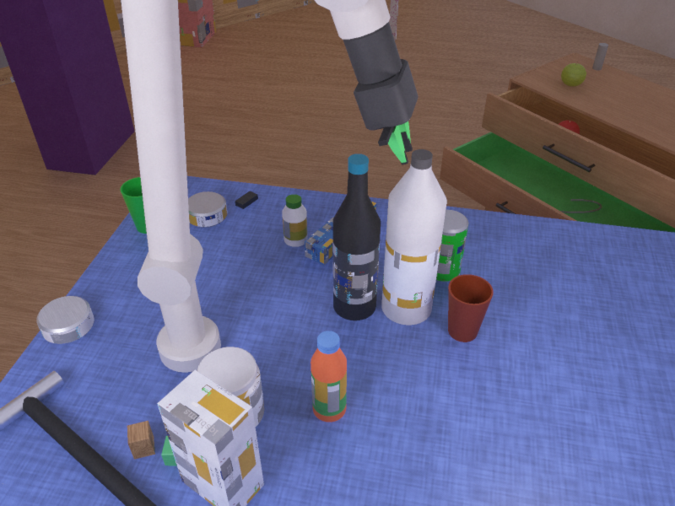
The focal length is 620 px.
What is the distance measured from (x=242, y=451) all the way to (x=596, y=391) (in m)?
0.554

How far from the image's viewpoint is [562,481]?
84.2 cm

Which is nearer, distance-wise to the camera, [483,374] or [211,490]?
[211,490]

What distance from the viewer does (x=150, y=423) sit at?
912mm

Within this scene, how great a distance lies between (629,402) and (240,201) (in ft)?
2.686

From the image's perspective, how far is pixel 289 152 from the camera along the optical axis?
2765 millimetres

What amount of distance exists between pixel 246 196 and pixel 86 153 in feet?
4.976

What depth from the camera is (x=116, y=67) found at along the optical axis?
2.669m

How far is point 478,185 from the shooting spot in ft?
5.896

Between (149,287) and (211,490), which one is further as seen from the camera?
(149,287)

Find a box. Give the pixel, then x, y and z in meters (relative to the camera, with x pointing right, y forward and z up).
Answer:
(213,441), at (-0.138, 0.688, -0.209)

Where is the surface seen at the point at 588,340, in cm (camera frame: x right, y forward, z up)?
(41.8, 103.4, -14.6)

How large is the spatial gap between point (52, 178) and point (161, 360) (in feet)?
6.292

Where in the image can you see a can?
(207, 209)

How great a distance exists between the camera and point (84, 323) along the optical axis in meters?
1.029

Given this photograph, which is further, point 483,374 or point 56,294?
point 56,294

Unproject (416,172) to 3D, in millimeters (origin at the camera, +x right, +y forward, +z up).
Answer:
(114, 895, 116)

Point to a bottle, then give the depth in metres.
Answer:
(356, 246), 0.960 metres

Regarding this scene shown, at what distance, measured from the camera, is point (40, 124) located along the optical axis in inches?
98.57

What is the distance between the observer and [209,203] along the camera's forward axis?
1.268 m
